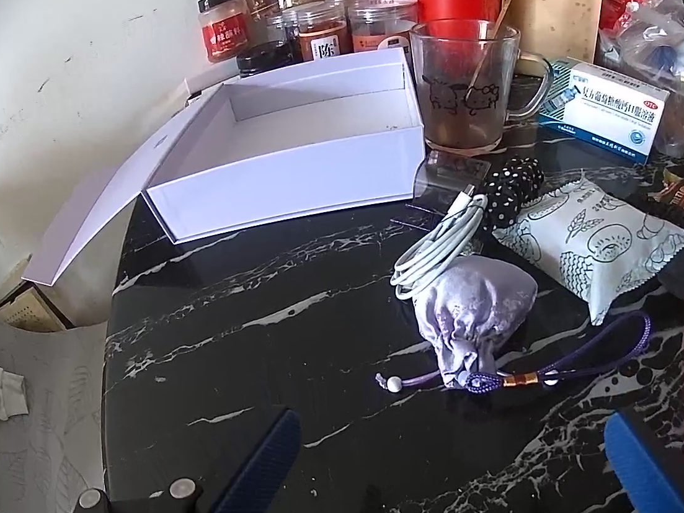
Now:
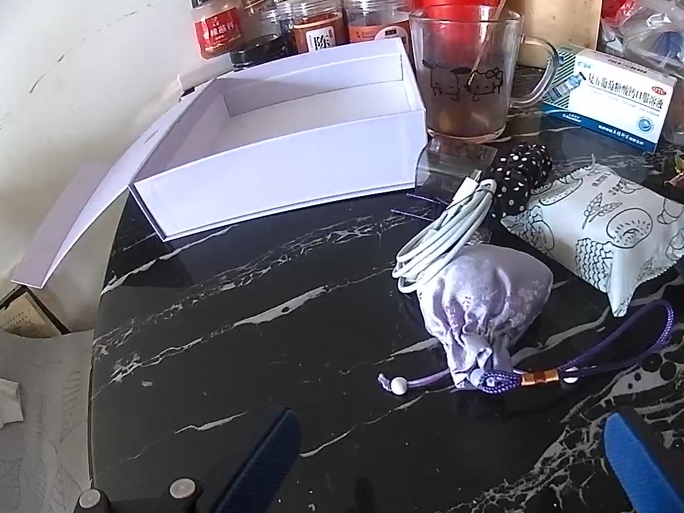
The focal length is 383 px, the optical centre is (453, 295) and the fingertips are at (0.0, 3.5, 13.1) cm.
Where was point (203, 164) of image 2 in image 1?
[213, 173]
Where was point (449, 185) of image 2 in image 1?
[445, 197]
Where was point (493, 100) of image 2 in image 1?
[490, 113]
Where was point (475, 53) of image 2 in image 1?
[473, 69]
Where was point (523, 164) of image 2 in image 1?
[513, 179]
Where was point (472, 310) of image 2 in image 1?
[460, 318]
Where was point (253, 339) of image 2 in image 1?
[260, 339]
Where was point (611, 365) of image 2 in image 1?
[590, 369]
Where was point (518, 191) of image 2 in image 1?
[507, 206]
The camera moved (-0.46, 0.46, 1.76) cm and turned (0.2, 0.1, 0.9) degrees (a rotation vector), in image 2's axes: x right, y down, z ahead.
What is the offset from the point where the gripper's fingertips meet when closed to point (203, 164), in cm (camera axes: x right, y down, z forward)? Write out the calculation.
In image 1: (213, 173)
Lens distortion: too large to triangulate
Depth by eye ≈ 20.6 cm
Right of the camera ≈ -16.8 cm
Down from the camera ≈ -8.8 cm
Offset = (right, down, depth) − fingertips = (-16.8, -8.8, 20.6) − (0.0, 3.5, 13.1) = (-16.8, -12.3, 7.5) cm
If I closed now, would that point be between the fingertips? no
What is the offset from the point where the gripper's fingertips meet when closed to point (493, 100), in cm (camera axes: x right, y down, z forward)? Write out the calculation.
In image 1: (490, 113)
Lens distortion: too large to triangulate
Depth by eye ≈ 26.6 cm
Right of the camera ≈ 3.0 cm
Down from the camera ≈ -15.0 cm
Offset = (right, down, depth) − fingertips = (3.0, -15.0, 26.6) − (0.0, 3.5, 13.1) = (3.0, -18.5, 13.5) cm
If I closed now, would that point be between the fingertips? no
